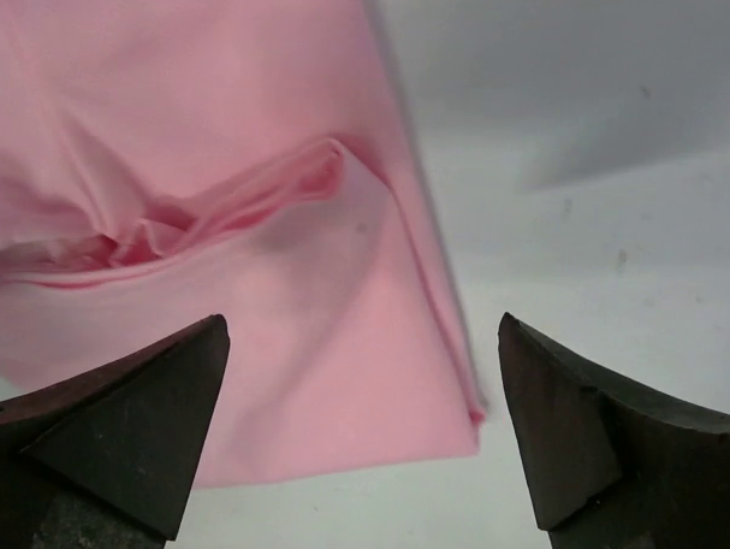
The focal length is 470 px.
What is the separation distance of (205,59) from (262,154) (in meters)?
0.036

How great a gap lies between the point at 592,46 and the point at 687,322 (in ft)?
0.437

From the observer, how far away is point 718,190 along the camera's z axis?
0.165 m

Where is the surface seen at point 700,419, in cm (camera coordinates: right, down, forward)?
(5.0, 2.2, 6.9)

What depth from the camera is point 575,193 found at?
0.561 feet

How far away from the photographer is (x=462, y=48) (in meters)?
0.144

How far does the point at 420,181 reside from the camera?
0.173 metres

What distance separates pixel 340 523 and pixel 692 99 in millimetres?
337

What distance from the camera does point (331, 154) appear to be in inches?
6.67

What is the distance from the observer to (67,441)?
0.247 ft

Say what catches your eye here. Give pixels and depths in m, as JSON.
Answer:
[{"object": "shirt", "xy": [284, 319], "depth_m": 0.223}]

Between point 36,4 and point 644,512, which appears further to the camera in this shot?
point 36,4

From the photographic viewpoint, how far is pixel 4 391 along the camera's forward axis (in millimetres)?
278

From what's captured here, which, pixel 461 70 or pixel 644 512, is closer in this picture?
pixel 644 512

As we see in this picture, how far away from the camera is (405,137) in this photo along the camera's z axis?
16.4 cm

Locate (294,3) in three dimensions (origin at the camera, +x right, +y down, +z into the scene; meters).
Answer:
(-0.021, -0.082, 0.141)

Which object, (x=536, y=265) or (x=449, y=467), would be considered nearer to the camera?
(x=536, y=265)

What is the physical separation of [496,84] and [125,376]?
133 mm
